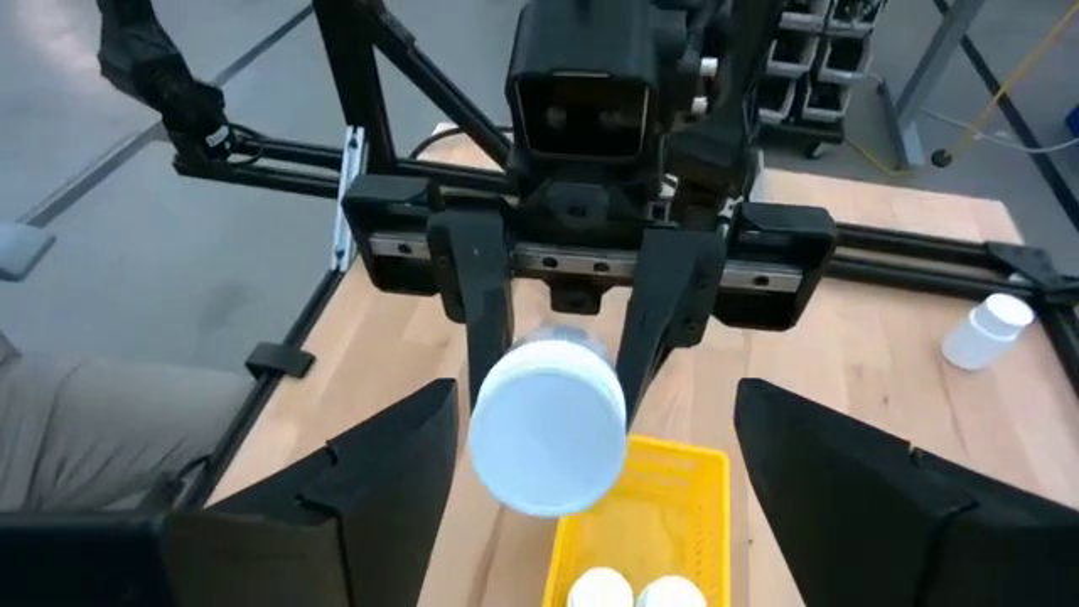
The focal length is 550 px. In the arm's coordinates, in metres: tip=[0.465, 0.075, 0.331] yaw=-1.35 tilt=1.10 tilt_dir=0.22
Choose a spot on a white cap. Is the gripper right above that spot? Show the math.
White cap: at (548, 415)
Spot straight below the gripper: (589, 434)
Offset right in the image ≈ -0.008 m
Offset up in the image ≈ 0.004 m
Image right, in the arm's axes = (cos(yaw), sin(yaw)) = (cos(-1.35), sin(-1.35)) = (0.219, -0.976)
Image up, in the arm's axes = (-sin(yaw), cos(yaw)) = (0.976, 0.219)
Move = offset right × image right + offset up × image up = -0.008 × (0.219, -0.976) + 0.004 × (0.976, 0.219) = (0.002, 0.009) m
Target = tip + move = (0.465, 0.075) + (0.002, 0.009) = (0.467, 0.084) m
Length of the move = √(0.002² + 0.009²) = 0.009 m
Lined up (within 0.02 m)? 0.009 < 0.02, so yes
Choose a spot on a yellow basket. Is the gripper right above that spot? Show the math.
Yellow basket: at (653, 531)
Spot straight below the gripper: (589, 434)
Offset right in the image ≈ 0.075 m
Offset up in the image ≈ 0.097 m, after correcting for the viewing angle (in raw pixels, the point is below the landing spot)
Image right, in the arm's axes = (cos(yaw), sin(yaw)) = (cos(-1.35), sin(-1.35)) = (0.219, -0.976)
Image up, in the arm's axes = (-sin(yaw), cos(yaw)) = (0.976, 0.219)
Move = offset right × image right + offset up × image up = 0.075 × (0.219, -0.976) + 0.097 × (0.976, 0.219) = (0.111, -0.052) m
Target = tip + move = (0.465, 0.075) + (0.111, -0.052) = (0.576, 0.023) m
Length of the move = √(0.111² + (-0.052)²) = 0.123 m
Lined up (within 0.02 m)? 0.123 ≥ 0.02, so no
